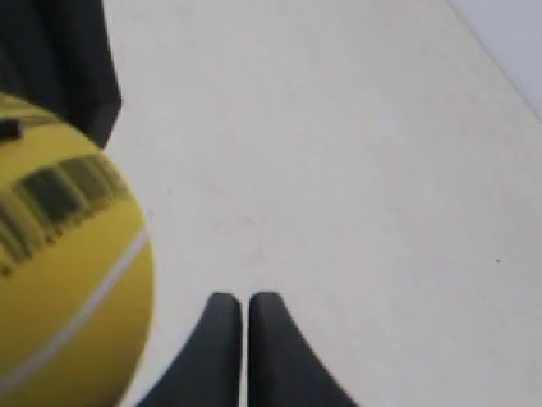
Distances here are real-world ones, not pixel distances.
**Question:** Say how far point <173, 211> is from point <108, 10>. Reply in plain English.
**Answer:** From point <173, 211> to point <108, 10> it is 21.2 centimeters.

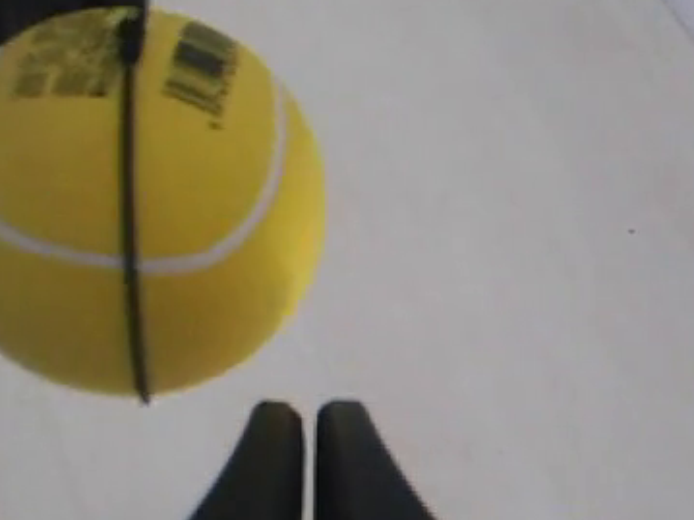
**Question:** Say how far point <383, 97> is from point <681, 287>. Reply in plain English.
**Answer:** From point <383, 97> to point <681, 287> it is 19.4 centimeters.

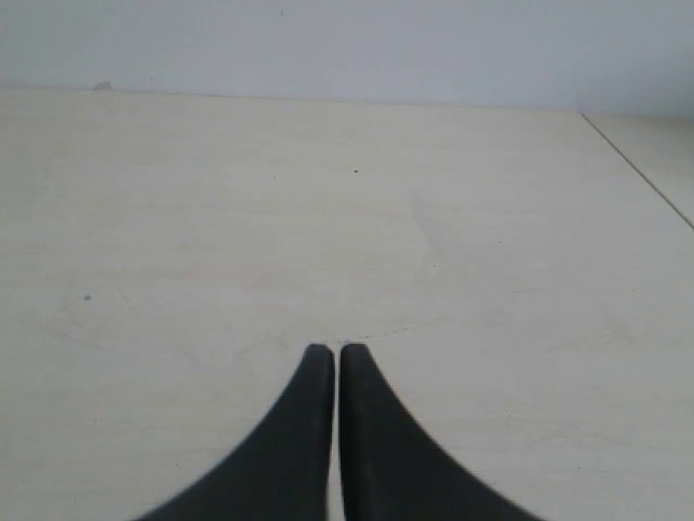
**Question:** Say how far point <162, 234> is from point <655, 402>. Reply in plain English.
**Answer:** From point <162, 234> to point <655, 402> it is 36.6 centimeters.

